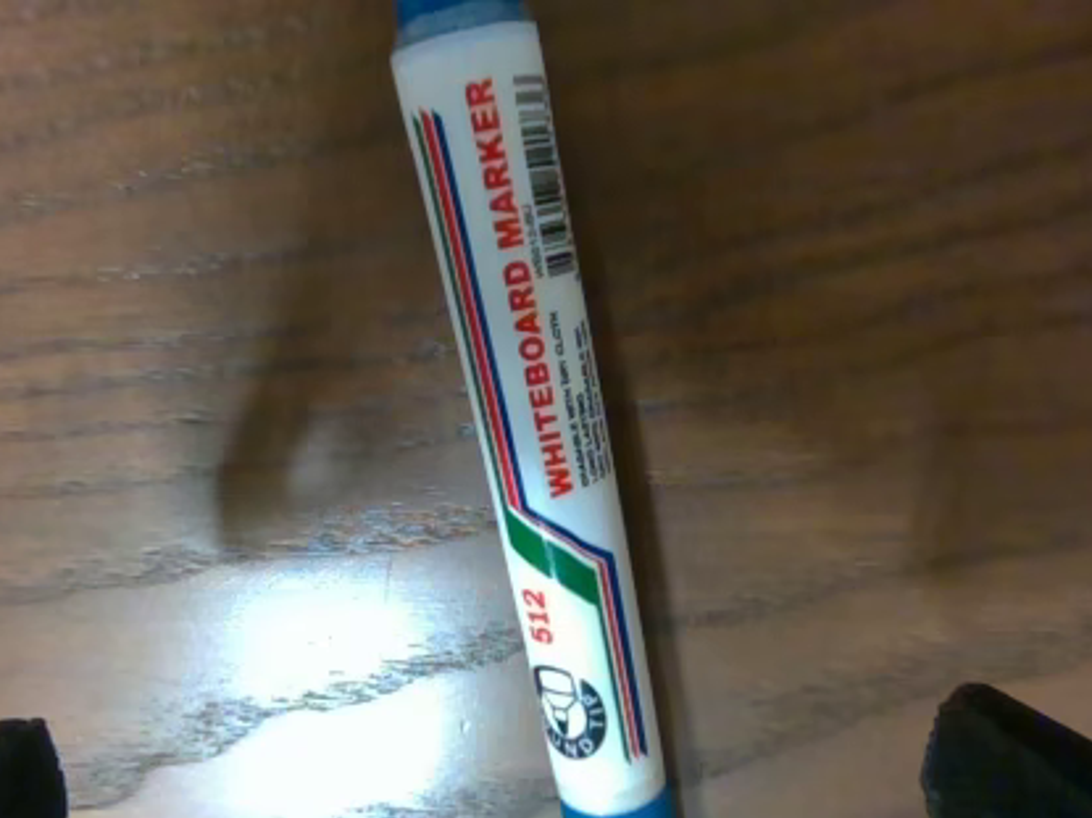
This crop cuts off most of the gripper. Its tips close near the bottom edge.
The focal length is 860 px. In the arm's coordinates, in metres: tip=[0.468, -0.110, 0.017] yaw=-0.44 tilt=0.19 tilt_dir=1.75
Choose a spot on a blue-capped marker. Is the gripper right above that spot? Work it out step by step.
Blue-capped marker: pixel (467, 53)
Spot straight below the gripper: (490, 659)
Error right in the picture ≈ -0.002 m
Error up in the picture ≈ 0.077 m
Picture right, in the arm's axes = (cos(yaw), sin(yaw)) = (cos(-0.44), sin(-0.44)) = (0.905, -0.426)
Picture up, in the arm's axes = (-sin(yaw), cos(yaw)) = (0.426, 0.905)
Move = error right · picture right + error up · picture up = -0.002 · (0.905, -0.426) + 0.077 · (0.426, 0.905) = (0.031, 0.071) m
Target = tip + move = (0.468, -0.110) + (0.031, 0.071) = (0.499, -0.039) m
Distance to move = √(0.031² + 0.071²) = 0.077 m
Lined up (within 0.02 m)? 0.077 ≥ 0.02, so no
